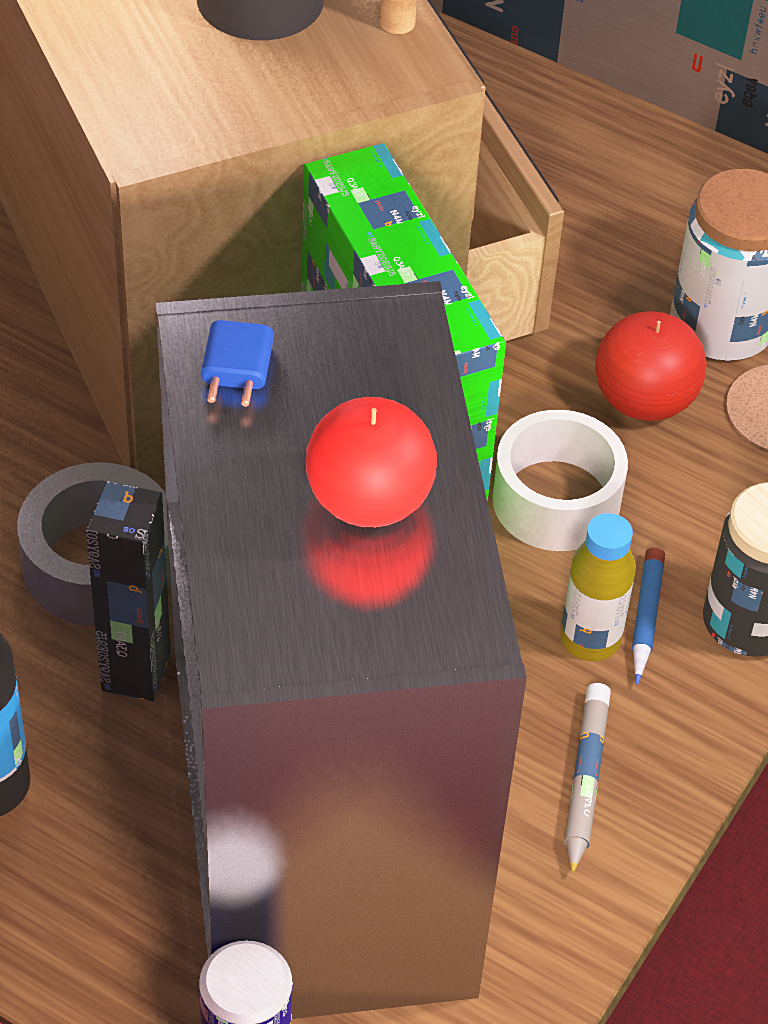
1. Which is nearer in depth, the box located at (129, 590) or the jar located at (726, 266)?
the box
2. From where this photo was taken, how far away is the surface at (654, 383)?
5.8 feet
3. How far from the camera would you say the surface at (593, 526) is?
5.2 feet
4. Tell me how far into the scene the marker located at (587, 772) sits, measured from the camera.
5.2 feet
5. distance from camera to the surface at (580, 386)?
6.0 feet
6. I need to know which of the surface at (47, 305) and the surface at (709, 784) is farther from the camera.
the surface at (47, 305)
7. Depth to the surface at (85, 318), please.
5.7 feet
